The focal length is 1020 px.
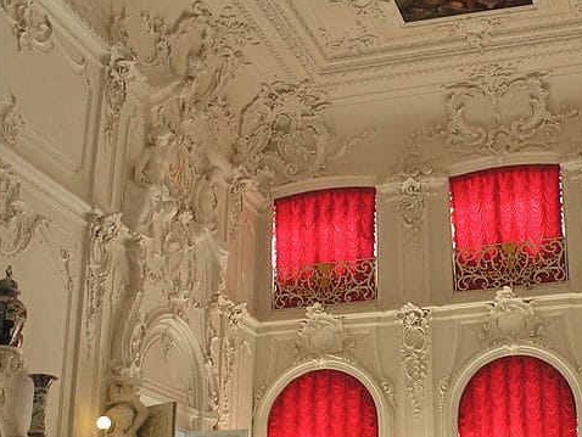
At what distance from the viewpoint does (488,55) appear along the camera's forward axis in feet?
43.8

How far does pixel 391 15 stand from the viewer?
12.7m

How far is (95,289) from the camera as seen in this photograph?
10247 mm

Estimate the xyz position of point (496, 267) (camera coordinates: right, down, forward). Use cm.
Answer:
(273, 65, 1338)

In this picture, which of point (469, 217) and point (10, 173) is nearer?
point (10, 173)

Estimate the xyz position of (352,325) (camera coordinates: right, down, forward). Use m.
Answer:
(0.83, 1.44, 13.63)

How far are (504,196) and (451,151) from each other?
3.41 feet

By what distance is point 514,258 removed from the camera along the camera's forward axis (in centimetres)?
1335

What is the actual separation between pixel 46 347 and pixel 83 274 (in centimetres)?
96

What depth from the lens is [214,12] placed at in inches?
489

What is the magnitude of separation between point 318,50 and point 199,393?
184 inches

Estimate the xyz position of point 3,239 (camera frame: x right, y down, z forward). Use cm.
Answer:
(-249, 19, 907)

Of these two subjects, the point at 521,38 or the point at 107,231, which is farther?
the point at 521,38

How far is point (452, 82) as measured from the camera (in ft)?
45.5

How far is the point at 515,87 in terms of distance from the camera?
1380cm

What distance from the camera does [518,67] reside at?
13.5 metres

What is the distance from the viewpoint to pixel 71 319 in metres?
9.89

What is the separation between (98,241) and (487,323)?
5.30 meters

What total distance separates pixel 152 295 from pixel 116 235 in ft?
3.29

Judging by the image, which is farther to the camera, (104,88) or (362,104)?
(362,104)

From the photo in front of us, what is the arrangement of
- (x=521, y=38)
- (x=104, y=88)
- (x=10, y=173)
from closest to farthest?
(x=10, y=173) < (x=104, y=88) < (x=521, y=38)

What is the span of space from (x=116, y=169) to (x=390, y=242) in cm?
446

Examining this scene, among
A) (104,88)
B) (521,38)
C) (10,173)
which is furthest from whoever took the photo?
(521,38)
